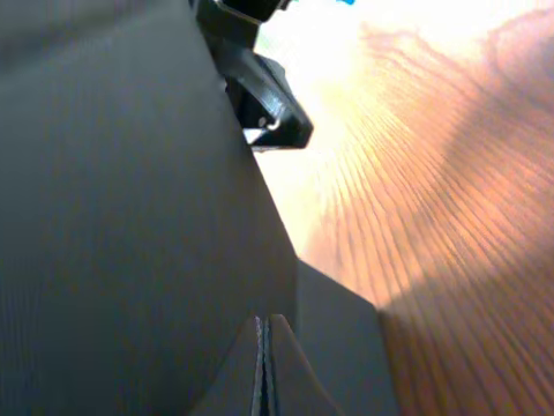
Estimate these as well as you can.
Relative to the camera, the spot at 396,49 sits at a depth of 54.7 cm.
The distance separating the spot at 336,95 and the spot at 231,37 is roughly 45.3 cm.
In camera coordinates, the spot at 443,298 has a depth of 25.1 cm.
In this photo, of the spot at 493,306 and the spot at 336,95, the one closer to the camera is the spot at 493,306.
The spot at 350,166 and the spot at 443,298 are 24.8 cm apart.
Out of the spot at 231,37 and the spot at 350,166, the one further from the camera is the spot at 350,166.
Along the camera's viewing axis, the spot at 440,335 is 23.9 cm out.
